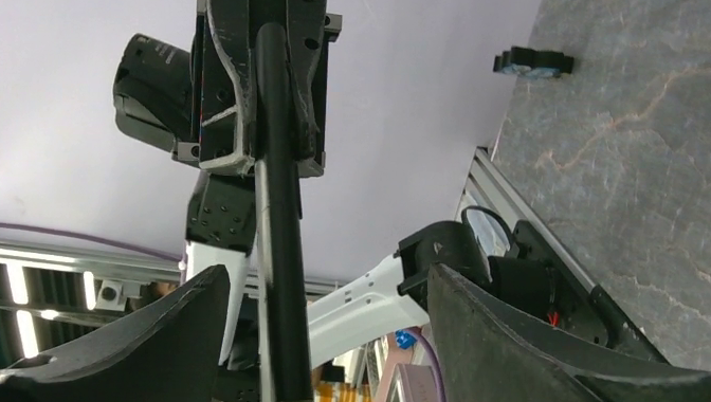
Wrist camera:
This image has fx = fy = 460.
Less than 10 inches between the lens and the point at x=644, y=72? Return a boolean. false
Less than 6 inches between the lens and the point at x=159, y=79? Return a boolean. false
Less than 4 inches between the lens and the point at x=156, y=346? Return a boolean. true
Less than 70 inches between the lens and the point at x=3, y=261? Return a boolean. true
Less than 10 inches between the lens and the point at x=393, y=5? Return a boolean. false
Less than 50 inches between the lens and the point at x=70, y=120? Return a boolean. true
